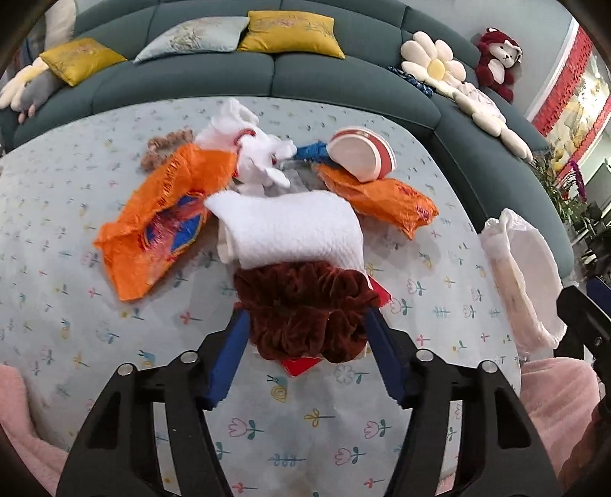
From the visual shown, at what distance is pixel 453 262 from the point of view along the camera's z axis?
0.239 meters

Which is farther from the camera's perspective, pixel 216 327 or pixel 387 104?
pixel 387 104

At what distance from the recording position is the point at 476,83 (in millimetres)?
1035

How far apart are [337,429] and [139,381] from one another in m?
0.137

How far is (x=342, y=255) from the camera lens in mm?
153

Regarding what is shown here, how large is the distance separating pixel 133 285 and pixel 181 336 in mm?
57

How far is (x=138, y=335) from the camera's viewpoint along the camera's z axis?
0.136 metres

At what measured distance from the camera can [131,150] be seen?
0.234m

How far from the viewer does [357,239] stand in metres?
0.162

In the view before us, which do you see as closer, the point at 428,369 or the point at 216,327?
the point at 428,369

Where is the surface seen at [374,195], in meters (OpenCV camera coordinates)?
(0.059, -0.045, 0.194)

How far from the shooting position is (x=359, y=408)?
5.64 inches

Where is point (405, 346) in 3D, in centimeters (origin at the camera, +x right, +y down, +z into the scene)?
(4.0, 3.9, 8.2)

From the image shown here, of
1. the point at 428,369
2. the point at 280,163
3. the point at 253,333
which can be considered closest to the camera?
the point at 428,369

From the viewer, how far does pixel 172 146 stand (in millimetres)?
244

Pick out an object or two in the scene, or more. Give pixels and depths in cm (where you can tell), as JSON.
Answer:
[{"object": "pink fluffy cover", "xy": [550, 389]}, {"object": "tipped red paper cup", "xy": [363, 156], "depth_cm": 21.1}, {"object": "flowered tablecloth", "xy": [76, 290]}, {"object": "folded white paper towel", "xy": [290, 229], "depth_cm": 13.4}, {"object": "bin", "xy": [515, 275]}, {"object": "dark red scrunchie", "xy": [305, 310], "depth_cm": 12.5}]

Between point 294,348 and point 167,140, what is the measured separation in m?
0.282

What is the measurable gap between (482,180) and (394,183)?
0.655 meters
